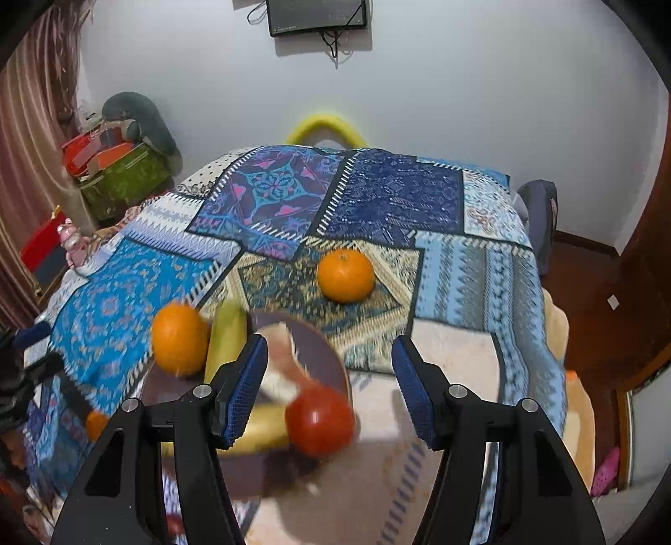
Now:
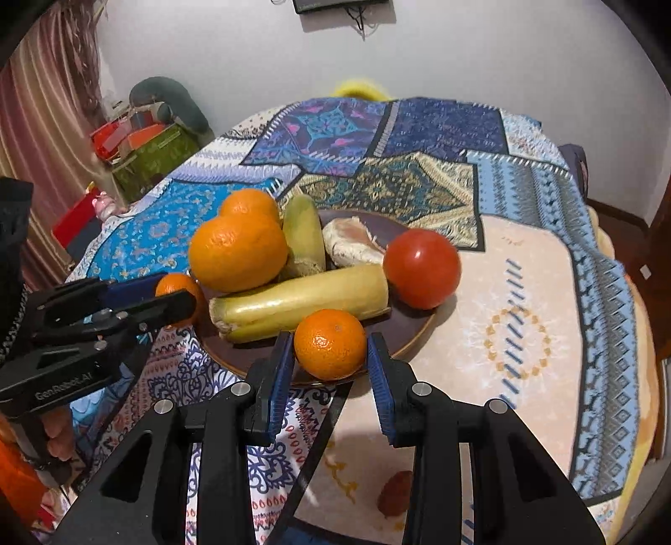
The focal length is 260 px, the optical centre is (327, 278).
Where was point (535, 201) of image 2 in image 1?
[482, 294]
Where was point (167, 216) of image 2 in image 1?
[117, 290]
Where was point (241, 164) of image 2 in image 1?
[187, 230]
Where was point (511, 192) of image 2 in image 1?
[457, 284]
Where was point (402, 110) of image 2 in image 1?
[357, 168]
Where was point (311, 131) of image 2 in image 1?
[257, 195]
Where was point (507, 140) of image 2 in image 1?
[464, 215]
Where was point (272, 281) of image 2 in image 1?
hidden
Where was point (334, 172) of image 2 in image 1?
[273, 253]
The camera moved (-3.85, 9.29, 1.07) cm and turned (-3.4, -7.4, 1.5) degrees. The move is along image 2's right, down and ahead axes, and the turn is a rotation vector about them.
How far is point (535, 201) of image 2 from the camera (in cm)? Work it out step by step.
Match in image 1: (482, 294)
Lens distortion: too large to triangulate
Estimated depth ~ 23.1 cm
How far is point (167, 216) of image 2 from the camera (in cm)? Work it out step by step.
Match in image 1: (117, 290)
Lens distortion: too large to triangulate
Estimated depth ~ 30.6 cm
